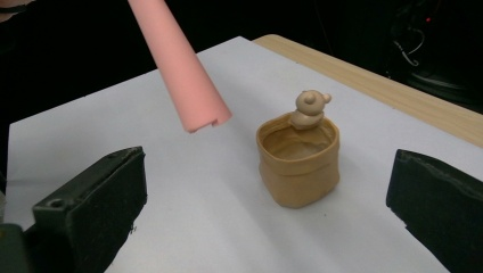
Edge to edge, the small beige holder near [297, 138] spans 2.8 in.
